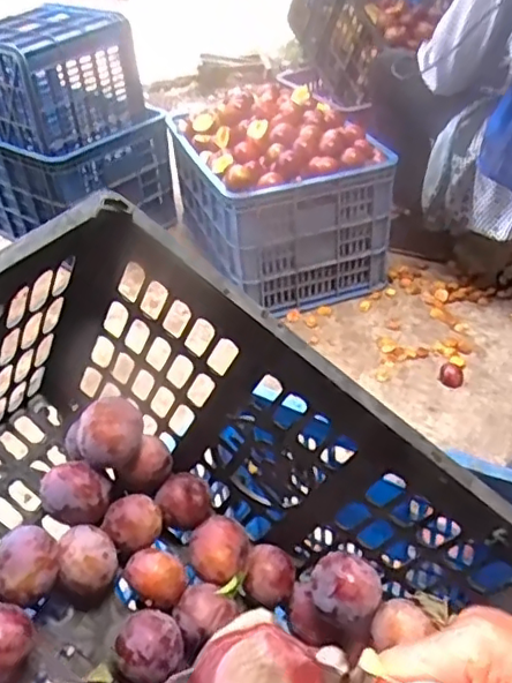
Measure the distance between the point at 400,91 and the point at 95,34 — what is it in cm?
70.3

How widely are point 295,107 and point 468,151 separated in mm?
380

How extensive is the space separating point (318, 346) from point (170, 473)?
0.772 metres

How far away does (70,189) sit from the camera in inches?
60.72

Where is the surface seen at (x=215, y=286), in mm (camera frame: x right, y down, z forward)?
(-32, -43, 513)

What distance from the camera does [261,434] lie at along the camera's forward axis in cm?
58.8

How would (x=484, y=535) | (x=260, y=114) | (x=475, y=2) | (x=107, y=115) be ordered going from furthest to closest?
(x=107, y=115)
(x=260, y=114)
(x=475, y=2)
(x=484, y=535)

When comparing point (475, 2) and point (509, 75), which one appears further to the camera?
point (509, 75)

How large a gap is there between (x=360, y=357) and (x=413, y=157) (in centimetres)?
55.1

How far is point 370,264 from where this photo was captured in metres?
1.486

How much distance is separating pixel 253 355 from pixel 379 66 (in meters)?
1.057

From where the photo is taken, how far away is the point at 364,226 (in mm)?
1415

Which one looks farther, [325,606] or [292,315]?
[292,315]

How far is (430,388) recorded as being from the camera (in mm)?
1271

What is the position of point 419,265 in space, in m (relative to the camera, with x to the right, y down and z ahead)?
(0.386, -0.180, 1.566)

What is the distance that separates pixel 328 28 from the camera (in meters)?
1.672

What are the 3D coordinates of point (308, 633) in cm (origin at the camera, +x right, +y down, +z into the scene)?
(4.8, 26.9, 62.7)

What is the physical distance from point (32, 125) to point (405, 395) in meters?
1.014

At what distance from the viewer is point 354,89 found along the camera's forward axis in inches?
68.89

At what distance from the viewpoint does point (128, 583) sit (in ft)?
1.937

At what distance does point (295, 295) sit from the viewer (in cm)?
143.9

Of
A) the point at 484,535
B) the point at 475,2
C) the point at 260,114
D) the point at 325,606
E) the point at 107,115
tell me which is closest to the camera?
the point at 484,535
